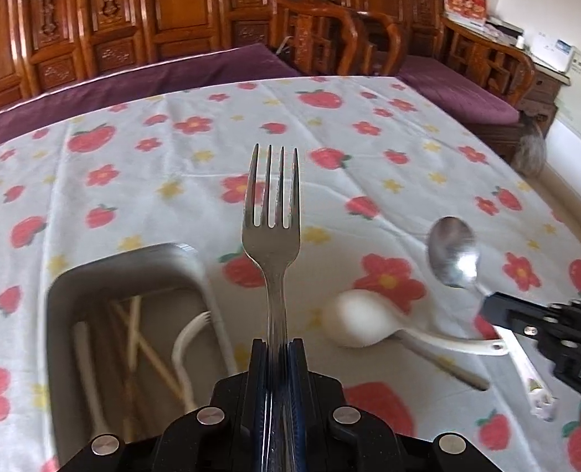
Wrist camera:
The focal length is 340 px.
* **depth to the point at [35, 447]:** 16.1 centimetres.
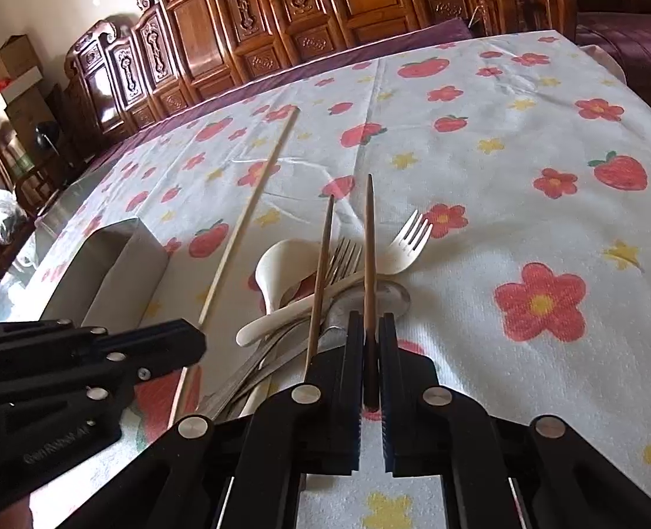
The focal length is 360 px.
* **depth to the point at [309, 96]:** 52.3 centimetres.
